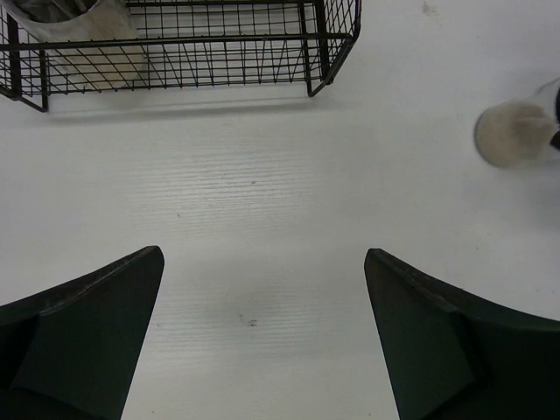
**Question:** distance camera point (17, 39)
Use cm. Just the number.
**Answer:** 27.8

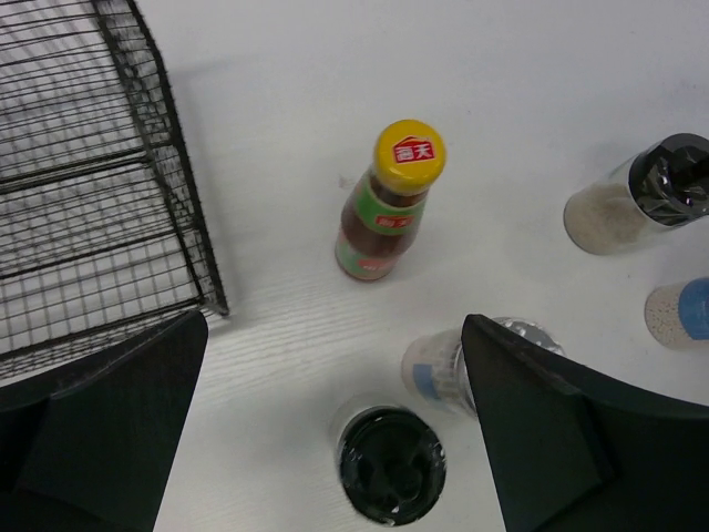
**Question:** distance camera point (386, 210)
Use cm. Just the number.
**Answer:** 22.4

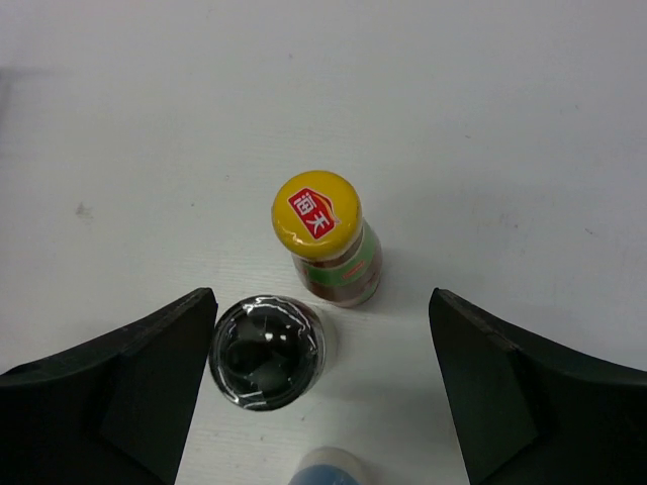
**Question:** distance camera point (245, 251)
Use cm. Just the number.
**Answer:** 33.8

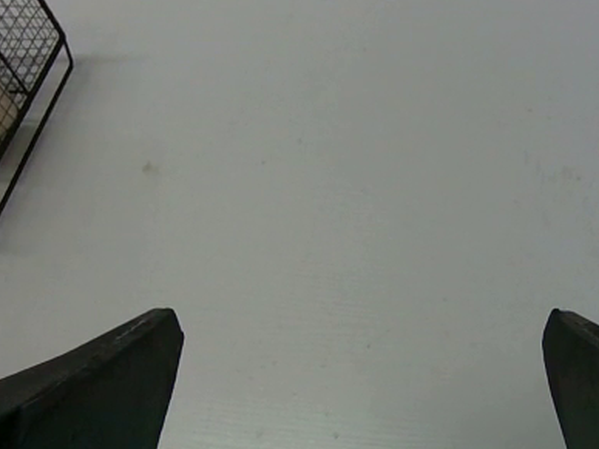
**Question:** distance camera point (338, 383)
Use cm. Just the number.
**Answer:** 43.1

